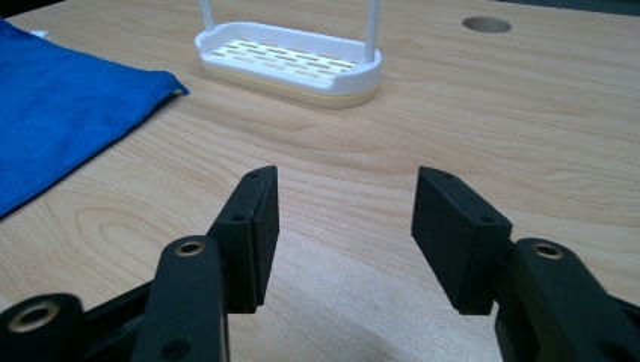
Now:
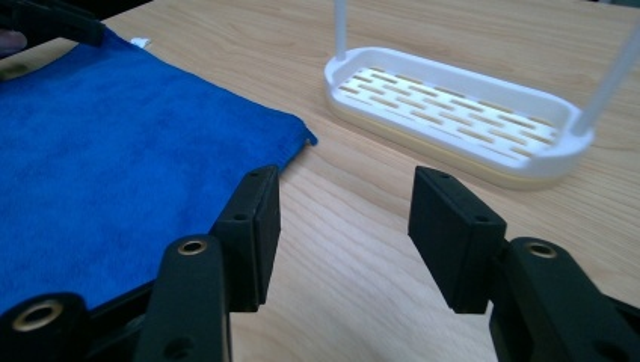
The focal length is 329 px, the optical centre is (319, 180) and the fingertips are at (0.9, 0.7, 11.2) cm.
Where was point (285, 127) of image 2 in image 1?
[158, 80]
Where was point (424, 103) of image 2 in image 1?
[275, 58]
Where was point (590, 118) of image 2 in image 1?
[371, 46]
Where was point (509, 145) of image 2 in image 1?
[329, 78]
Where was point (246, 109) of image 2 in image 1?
[131, 74]
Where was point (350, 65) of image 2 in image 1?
[220, 36]
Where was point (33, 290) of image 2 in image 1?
out of view
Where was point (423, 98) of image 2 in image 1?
[275, 55]
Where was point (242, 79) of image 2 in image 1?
[133, 56]
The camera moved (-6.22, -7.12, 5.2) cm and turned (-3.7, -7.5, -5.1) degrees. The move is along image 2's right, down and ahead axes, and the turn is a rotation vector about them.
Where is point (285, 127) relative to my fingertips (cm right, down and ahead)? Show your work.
In image 1: (158, 80)
Lens distortion: small
Without the rotation = (158, 80) rotated by (3.7, 7.5, 5.1) degrees = (215, 50)
Disparity in y = 50 − 127 = -77 px
Pixels from centre = 50 − 180 = -130 px
Depth = (focal length × move down − pixels from centre × move ahead) ÷ disparity = (329 × (-7.12) − (-130) × 5.2) ÷ (-77) = (-2342.48 − (-676)) ÷ (-77) = -1666.48 ÷ (-77) = 21.6 cm
Right of the camera = (x − centre x) × depth ÷ focal length = (285 − 319) × 21.6 ÷ 329 = -2.2 cm
Down from the camera = (y − centre y) × depth ÷ focal length = (127 − 180) × 21.6 ÷ 329 = -3.5 cm
Offset = (right, down, depth) − fingertips = (-2.2, -3.5, 21.6) − (0.9, 0.7, 11.2) = (-3.1, -4.2, 10.4) cm
Between the fingers? no
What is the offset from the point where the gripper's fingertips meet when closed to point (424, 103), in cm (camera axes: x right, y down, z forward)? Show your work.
In image 1: (275, 58)
Lens distortion: small
Without the rotation = (275, 58) rotated by (3.7, 7.5, 5.1) degrees = (330, 33)
Disparity in x = 330 − 424 = -94 px
Pixels from centre = 330 − 319 = 11 px
Depth = (focal length × move right − pixels from centre × move ahead) ÷ disparity = (329 × (-6.22) − 11 × 5.2) ÷ (-94) = (-2046.38 − 57.2) ÷ (-94) = -2103.58 ÷ (-94) = 22.4 cm
Right of the camera = (x − centre x) × depth ÷ focal length = (424 − 319) × 22.4 ÷ 329 = 7.1 cm
Down from the camera = (y − centre y) × depth ÷ focal length = (103 − 180) × 22.4 ÷ 329 = -5.2 cm
Offset = (right, down, depth) − fingertips = (7.1, -5.2, 22.4) − (0.9, 0.7, 11.2) = (6.2, -5.9, 11.2) cm
Between the fingers? no
